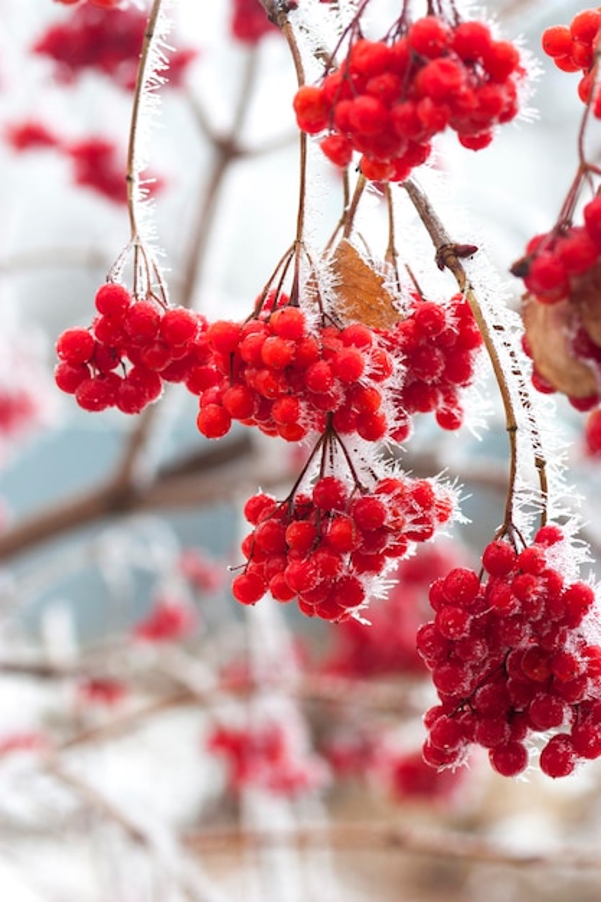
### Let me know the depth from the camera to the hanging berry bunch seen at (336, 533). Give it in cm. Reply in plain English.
The range from the camera to the hanging berry bunch seen at (336, 533) is 36.4 cm.

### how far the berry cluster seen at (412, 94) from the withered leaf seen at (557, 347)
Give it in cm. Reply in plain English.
The direct distance between the berry cluster seen at (412, 94) and the withered leaf seen at (557, 347) works out to 6.5 cm.

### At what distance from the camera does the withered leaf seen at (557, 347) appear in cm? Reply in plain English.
The distance from the camera to the withered leaf seen at (557, 347) comes out to 32.2 cm.

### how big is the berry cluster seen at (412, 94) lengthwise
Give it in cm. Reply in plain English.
The longest measurement of the berry cluster seen at (412, 94) is around 5.0 cm.

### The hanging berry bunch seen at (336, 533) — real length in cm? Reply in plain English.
At its longest, the hanging berry bunch seen at (336, 533) measures roughly 5.5 cm.

